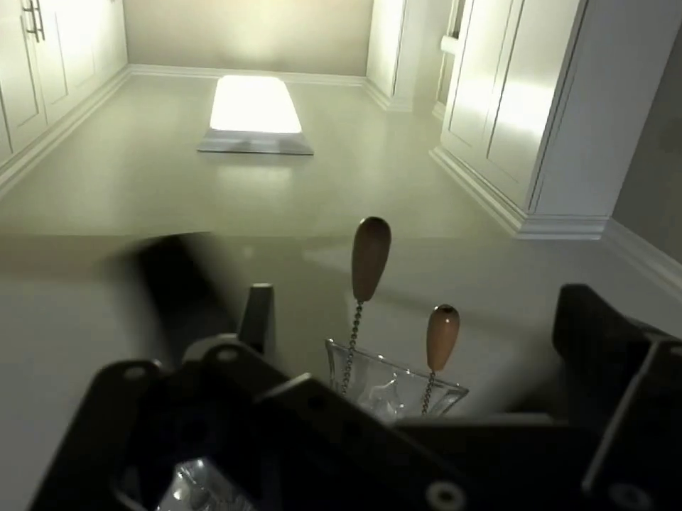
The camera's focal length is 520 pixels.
[request] Report the depth value at the surface at x=393, y=194. Report lengths in metres. A rough figure will do. Digits only.
[reply] 2.2
[request] Where in the image do you see a lighter orange knob, and how far from the camera (in metres)?
[reply] x=442, y=336, 0.3 metres
